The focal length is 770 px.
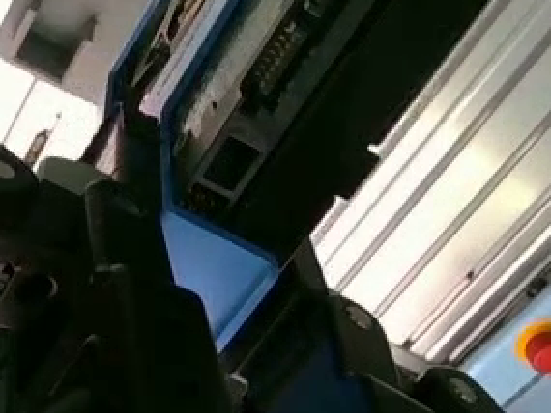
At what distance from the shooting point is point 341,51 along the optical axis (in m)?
0.12

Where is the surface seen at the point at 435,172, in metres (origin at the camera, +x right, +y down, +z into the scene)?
(0.104, -0.022, 0.534)

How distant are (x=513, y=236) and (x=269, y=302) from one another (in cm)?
46.2

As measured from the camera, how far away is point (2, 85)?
17.87 inches

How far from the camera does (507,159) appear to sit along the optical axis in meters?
0.54

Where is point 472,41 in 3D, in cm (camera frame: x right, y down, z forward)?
(11.7, -10.0, 49.1)

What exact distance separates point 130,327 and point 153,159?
0.06 meters

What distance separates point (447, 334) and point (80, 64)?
0.35 m

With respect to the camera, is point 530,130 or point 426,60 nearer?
point 426,60

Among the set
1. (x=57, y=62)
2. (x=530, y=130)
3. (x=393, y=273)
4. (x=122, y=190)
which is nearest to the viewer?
(x=122, y=190)

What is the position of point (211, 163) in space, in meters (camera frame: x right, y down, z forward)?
(-0.011, -0.007, 0.128)

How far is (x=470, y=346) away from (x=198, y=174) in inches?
20.68

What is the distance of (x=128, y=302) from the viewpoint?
0.300ft

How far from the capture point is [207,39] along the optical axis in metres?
0.15

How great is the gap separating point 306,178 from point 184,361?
0.05 m

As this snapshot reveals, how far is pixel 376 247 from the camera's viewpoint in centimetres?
55.7

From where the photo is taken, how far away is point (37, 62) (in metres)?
0.41

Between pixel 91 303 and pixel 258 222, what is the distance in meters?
0.04

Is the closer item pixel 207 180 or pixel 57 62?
pixel 207 180

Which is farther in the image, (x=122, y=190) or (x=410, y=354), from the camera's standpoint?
(x=410, y=354)

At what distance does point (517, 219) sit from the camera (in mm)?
564

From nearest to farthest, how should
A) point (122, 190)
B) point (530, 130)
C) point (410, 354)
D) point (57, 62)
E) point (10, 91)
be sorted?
1. point (122, 190)
2. point (57, 62)
3. point (10, 91)
4. point (530, 130)
5. point (410, 354)

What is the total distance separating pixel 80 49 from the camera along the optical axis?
17.14 inches
